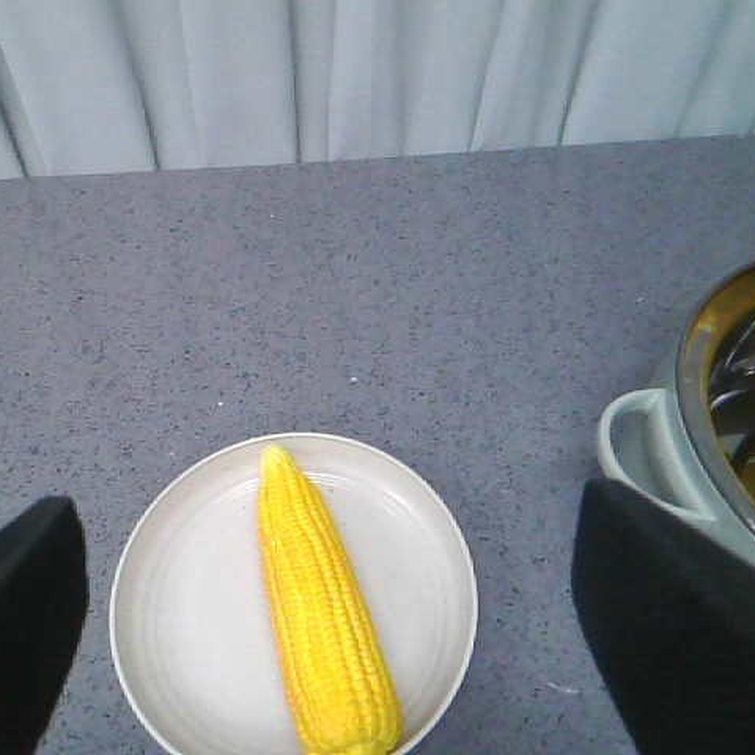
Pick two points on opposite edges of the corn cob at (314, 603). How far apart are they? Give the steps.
Real span ≈ 4.6 cm
Endpoints: (271, 616), (359, 590)
Apparent span = sqrt((359 - 271)^2 + (616 - 590)^2) = 92 px
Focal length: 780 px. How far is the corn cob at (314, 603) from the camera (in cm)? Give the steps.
Depth = focal length * real span / apparent span = 780 * 4.6 / 92 = 39.0 cm
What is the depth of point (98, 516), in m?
0.480
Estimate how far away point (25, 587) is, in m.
0.098
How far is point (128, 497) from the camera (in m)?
0.487
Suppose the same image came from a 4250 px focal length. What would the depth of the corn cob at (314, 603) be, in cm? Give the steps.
Depth = focal length * real span / apparent span = 4250 * 4.6 / 92 = 212.5 cm
